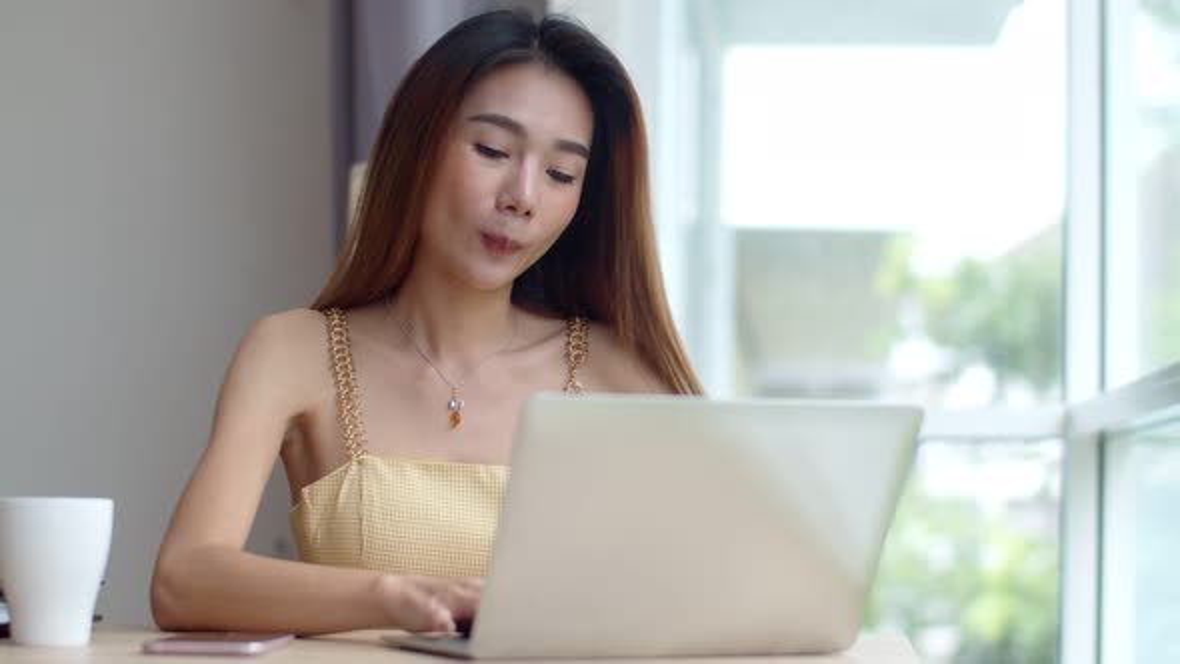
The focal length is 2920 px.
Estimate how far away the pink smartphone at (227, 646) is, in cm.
235.4
